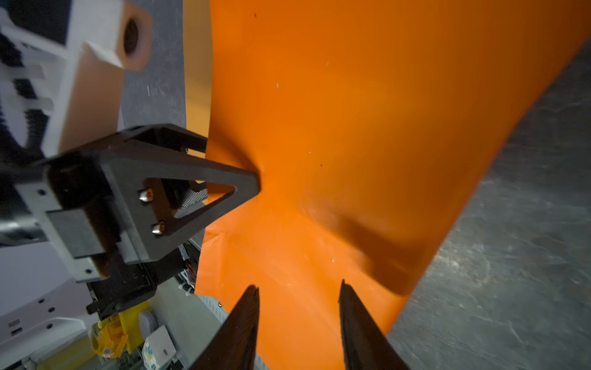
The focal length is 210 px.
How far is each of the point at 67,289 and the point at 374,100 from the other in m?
0.455

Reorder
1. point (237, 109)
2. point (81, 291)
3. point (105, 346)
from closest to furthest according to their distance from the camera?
point (237, 109) → point (81, 291) → point (105, 346)

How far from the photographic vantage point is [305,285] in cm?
13.8

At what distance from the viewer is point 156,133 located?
0.506 ft

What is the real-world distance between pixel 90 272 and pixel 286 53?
0.508ft

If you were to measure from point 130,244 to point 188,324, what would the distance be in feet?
1.760

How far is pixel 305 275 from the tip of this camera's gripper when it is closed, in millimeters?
43

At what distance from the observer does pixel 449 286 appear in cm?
15.4

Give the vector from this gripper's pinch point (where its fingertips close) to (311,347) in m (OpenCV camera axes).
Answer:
(0.010, 0.064, 0.054)

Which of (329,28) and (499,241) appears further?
(499,241)

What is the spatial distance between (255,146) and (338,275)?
89mm

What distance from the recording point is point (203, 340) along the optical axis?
0.483 m

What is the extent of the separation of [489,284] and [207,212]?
0.637 ft

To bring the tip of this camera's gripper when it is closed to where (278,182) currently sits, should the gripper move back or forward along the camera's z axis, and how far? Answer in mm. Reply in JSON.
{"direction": "forward", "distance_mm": 37}

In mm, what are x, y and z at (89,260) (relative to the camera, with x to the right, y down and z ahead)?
(-114, 42, 112)

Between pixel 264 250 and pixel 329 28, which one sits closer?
pixel 329 28

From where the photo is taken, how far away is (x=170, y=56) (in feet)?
1.021

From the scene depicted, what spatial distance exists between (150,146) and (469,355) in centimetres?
26.3

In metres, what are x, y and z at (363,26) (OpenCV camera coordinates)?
(0.026, -0.058, 0.085)

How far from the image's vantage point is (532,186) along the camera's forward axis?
117mm

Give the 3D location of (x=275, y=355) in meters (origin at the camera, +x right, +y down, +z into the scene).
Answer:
(-0.019, 0.138, 0.172)

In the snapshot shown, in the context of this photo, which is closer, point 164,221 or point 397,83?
point 397,83

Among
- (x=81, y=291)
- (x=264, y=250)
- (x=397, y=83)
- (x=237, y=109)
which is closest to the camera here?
(x=397, y=83)

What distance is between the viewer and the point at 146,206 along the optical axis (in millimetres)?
122

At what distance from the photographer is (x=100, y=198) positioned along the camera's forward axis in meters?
0.112

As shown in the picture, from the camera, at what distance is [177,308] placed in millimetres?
547

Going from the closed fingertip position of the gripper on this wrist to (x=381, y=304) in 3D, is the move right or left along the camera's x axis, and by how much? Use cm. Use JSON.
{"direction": "right", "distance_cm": 4.5}
